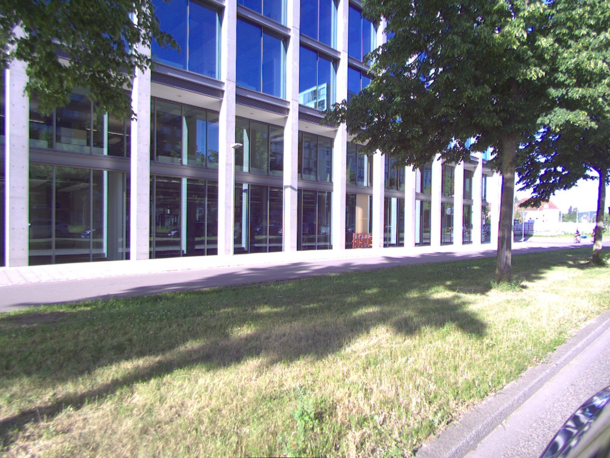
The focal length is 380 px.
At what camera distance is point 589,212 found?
172 ft

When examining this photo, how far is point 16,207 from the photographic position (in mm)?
10850

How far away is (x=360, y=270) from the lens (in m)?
12.4

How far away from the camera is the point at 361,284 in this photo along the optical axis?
9096mm

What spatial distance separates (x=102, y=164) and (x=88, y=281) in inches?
272

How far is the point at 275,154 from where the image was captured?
34983 mm

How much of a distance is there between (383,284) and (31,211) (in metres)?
12.2

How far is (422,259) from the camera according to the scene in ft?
54.5

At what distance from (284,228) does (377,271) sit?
7.74m

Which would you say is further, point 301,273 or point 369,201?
point 369,201

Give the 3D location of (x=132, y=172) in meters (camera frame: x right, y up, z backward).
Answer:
(-6.37, 2.01, -13.56)

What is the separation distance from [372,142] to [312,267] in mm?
4709

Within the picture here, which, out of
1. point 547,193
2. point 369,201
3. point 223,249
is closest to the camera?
point 223,249

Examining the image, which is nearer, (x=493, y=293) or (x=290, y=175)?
(x=493, y=293)

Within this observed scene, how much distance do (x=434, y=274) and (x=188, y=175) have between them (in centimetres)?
1120

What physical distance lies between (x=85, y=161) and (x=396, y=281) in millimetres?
11856

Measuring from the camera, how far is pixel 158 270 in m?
11.0

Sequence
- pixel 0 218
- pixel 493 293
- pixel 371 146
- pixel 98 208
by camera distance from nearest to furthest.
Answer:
pixel 493 293 < pixel 371 146 < pixel 0 218 < pixel 98 208

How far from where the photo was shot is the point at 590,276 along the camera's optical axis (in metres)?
10.9

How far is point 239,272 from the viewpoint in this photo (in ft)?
35.9

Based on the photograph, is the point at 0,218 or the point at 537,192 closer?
the point at 0,218

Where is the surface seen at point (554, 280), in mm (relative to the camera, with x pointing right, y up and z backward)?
(6414, -1284, -10207)

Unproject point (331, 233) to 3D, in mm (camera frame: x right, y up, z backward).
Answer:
(1640, -270, -23670)
